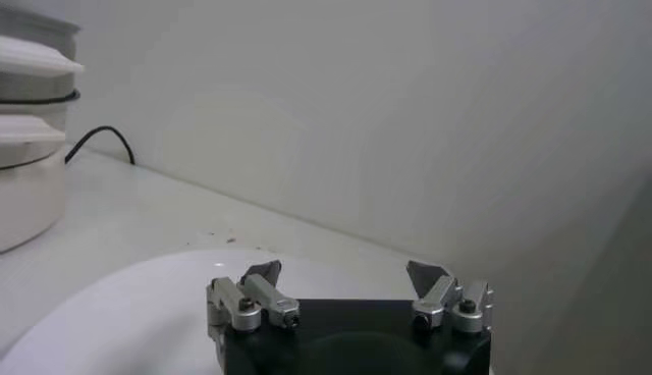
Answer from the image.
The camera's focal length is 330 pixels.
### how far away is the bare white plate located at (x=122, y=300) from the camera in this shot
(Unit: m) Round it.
0.29 meters

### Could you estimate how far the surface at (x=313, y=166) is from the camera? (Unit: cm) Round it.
58 centimeters

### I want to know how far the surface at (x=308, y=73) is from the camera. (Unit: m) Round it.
0.54 meters

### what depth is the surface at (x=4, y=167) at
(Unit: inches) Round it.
12 inches

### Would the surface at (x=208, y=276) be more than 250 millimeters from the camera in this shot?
yes

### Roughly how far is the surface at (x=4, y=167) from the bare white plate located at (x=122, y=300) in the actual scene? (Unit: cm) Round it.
16 centimeters

